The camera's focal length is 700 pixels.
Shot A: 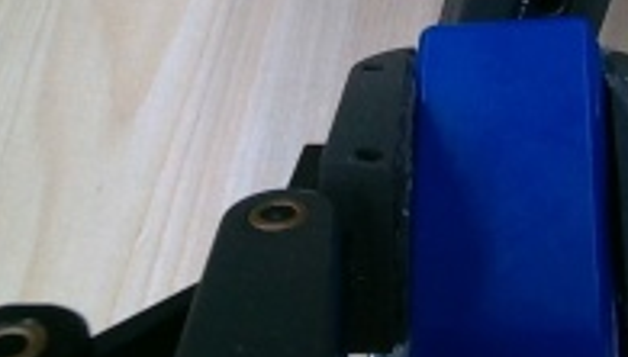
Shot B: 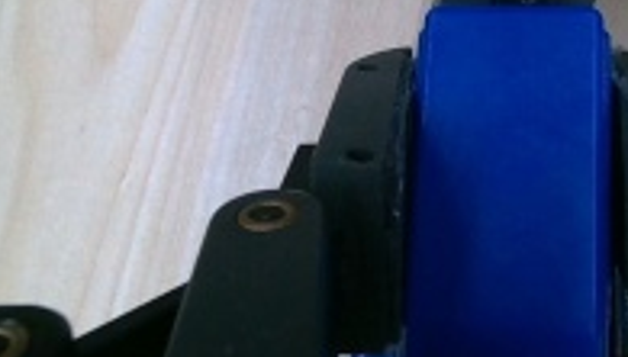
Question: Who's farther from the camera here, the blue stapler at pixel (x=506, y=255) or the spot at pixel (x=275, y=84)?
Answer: the spot at pixel (x=275, y=84)

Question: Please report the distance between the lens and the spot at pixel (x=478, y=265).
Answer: 2.9 in

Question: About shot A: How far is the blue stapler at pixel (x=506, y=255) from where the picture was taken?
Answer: 2.8 in

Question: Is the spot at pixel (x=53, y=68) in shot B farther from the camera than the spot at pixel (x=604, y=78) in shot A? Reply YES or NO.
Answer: YES

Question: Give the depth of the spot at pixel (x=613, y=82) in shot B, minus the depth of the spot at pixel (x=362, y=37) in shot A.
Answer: -3.4 in

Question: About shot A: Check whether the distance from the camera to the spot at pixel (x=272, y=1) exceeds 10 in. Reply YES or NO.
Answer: NO

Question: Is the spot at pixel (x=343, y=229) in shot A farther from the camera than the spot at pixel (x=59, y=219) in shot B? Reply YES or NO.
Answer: NO

